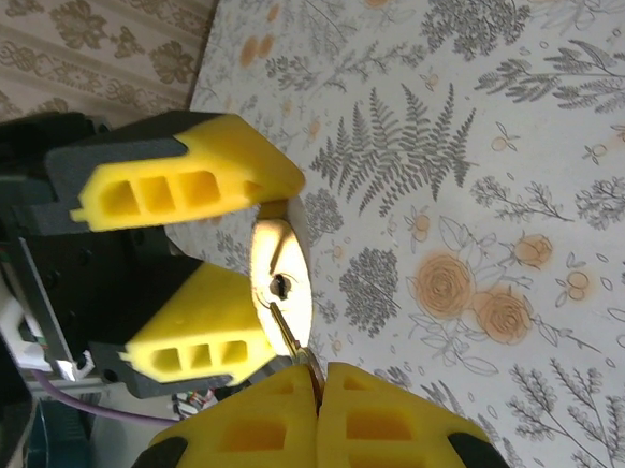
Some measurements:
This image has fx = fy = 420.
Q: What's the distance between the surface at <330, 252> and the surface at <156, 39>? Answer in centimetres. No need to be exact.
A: Around 52 cm.
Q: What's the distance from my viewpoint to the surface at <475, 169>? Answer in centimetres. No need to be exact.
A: 25 cm.
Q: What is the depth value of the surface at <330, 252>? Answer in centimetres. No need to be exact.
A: It's roughly 34 cm from the lens.
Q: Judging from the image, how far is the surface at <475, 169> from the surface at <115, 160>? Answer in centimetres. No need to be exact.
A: Roughly 21 cm.
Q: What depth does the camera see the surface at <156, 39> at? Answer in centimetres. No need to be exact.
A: 65 cm from the camera.
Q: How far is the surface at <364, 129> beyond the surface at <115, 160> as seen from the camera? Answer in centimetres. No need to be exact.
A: By about 22 cm.
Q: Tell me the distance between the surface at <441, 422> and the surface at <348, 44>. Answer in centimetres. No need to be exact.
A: Roughly 35 cm in a straight line.
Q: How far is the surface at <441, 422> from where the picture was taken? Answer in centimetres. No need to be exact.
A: It's 7 cm away.
